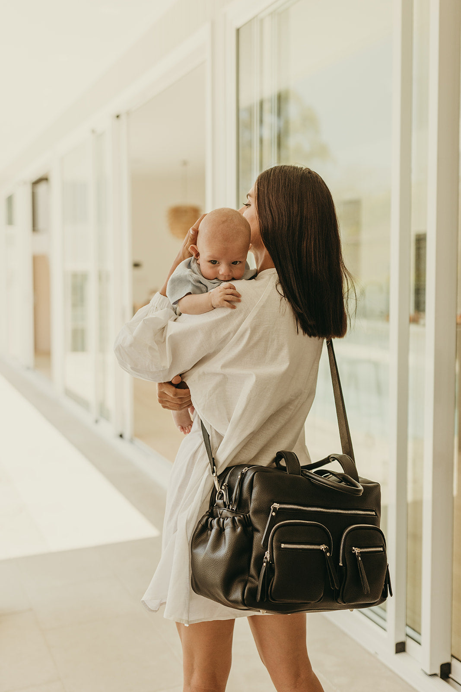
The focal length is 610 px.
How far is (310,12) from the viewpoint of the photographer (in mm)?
2457

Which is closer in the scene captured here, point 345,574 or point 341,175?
point 345,574

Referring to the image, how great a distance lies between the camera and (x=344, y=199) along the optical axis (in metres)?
2.35

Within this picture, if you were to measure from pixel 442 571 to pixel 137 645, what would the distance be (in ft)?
3.49

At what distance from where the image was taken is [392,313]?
196cm

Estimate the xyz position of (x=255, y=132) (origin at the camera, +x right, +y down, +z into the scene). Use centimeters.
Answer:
(12, -98, 282)

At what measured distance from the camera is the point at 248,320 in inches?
43.2

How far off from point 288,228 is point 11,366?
9224mm

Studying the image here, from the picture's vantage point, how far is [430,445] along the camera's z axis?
181cm

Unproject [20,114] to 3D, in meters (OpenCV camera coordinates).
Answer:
(-2.26, -2.49, 6.61)

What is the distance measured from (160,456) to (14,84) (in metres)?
3.67

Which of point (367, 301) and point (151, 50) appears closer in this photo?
point (367, 301)

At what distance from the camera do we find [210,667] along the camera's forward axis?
3.77 feet

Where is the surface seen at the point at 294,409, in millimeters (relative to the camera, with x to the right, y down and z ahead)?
(124, 122, 1179)

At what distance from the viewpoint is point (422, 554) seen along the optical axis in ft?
6.20

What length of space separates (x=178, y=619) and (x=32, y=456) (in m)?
3.62

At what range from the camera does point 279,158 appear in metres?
2.69

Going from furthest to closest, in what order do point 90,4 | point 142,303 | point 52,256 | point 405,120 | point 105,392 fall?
point 142,303
point 52,256
point 105,392
point 90,4
point 405,120

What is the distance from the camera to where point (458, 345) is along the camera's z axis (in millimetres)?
1830

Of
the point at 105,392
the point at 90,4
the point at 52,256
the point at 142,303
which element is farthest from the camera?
the point at 142,303

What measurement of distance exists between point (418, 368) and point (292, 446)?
89 cm

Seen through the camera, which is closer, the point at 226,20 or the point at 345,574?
the point at 345,574

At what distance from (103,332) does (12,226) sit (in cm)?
549
